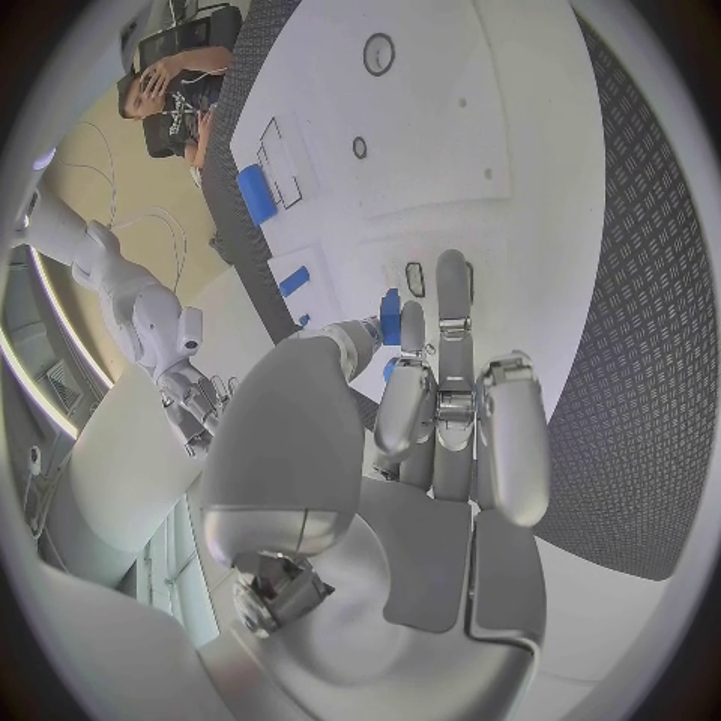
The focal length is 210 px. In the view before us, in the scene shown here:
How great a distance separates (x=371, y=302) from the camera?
0.640ft

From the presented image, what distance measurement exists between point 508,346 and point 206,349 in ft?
5.14

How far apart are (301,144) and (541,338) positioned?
218 millimetres

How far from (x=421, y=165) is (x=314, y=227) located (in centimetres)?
13.3

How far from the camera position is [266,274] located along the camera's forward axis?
0.36m

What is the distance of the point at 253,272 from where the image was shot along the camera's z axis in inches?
16.52

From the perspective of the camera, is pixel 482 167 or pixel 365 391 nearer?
pixel 482 167

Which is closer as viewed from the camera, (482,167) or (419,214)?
(482,167)

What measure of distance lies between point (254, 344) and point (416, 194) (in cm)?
160.0

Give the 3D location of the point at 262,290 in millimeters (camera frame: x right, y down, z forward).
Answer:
(-242, -138, 440)

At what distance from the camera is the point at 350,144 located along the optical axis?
10.9 cm

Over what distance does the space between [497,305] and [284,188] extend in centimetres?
19.8

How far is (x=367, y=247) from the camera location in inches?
6.25

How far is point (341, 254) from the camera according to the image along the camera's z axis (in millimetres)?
187

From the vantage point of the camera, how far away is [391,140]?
9.1 centimetres

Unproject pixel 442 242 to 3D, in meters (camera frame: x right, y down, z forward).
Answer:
(0.048, -0.060, 0.113)

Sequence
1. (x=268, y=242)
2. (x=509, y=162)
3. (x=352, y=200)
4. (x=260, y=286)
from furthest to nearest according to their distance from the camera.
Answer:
(x=260, y=286), (x=268, y=242), (x=352, y=200), (x=509, y=162)

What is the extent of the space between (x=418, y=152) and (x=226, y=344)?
5.120ft

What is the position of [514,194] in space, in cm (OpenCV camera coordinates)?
(7.4, -6.7, 7.2)

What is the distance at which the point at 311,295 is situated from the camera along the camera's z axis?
0.25m

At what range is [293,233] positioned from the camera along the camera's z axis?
222mm

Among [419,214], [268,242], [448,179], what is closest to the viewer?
[448,179]
